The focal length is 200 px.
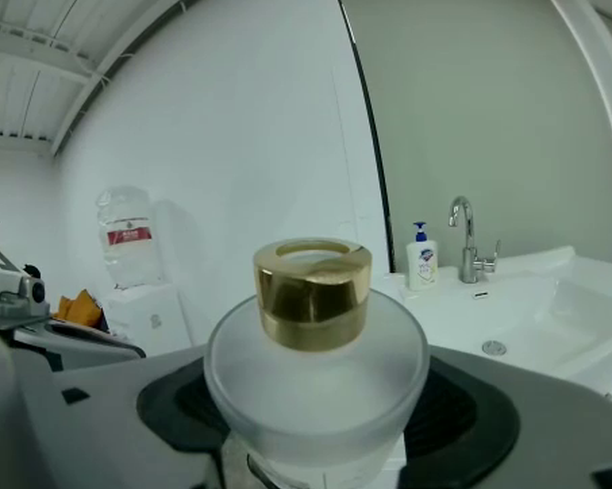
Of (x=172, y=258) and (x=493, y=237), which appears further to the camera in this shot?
(x=172, y=258)

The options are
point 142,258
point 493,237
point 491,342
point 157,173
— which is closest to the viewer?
point 491,342

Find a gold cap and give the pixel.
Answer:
(314, 291)

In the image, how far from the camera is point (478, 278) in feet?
1.629

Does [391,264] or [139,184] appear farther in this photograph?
[139,184]

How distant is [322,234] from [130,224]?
83.8 cm

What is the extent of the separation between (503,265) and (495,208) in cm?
24.5

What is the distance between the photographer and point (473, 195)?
63.6cm

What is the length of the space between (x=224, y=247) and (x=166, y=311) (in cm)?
44.2

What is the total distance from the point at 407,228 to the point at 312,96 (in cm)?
61.1

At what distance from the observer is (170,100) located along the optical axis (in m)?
0.871

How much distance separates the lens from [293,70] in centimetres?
65.2

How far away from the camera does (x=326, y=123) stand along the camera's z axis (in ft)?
2.105

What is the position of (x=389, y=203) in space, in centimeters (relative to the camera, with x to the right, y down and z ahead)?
(32.3, -16.0, 74.0)

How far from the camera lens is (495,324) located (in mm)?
425

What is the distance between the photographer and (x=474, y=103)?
0.578m

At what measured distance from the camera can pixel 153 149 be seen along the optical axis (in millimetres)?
934

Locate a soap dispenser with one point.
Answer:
[420, 260]

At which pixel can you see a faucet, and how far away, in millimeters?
[468,241], 496 millimeters

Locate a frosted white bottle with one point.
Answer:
(316, 372)

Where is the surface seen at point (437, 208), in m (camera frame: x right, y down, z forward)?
(0.500, -0.138, 0.686)
